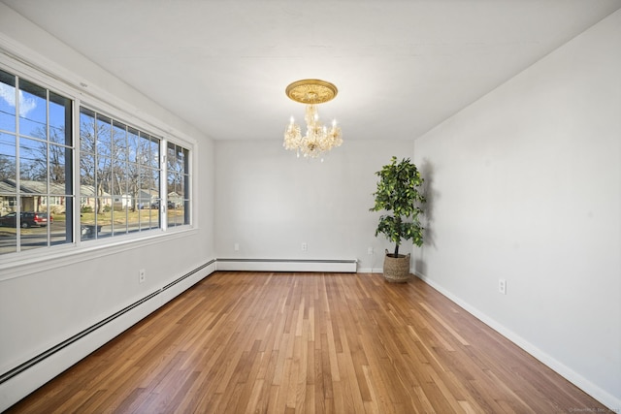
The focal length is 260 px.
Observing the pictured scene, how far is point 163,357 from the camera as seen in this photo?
2.00 m

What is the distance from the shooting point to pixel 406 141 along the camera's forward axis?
4574 millimetres

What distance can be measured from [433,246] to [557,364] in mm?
2080

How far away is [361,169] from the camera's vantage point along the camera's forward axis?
460 cm

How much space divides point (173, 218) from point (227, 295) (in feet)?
4.22

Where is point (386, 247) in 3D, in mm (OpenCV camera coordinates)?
(1365, 730, 4578)

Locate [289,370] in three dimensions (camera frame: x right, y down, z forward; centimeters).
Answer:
(-15, 118, 184)

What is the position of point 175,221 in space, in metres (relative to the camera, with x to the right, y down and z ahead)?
(-1.89, 0.20, 3.57)

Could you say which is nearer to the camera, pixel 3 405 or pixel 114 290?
pixel 3 405

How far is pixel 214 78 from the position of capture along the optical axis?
2.34m

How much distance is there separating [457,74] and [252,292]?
339 cm

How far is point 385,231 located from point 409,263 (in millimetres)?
812

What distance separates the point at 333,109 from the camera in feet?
10.1

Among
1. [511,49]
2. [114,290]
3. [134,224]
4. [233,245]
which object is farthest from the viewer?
[233,245]

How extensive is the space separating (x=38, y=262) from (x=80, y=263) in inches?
12.9

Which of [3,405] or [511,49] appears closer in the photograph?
[3,405]

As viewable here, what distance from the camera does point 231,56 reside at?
2004mm

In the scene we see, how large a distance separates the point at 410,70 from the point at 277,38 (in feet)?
3.82

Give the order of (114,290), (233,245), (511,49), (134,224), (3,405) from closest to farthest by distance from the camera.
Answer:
1. (3,405)
2. (511,49)
3. (114,290)
4. (134,224)
5. (233,245)

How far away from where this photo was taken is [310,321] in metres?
2.64

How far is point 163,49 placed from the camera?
1.93m

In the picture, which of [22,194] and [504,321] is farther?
[504,321]

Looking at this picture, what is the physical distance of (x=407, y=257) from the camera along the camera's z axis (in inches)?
159
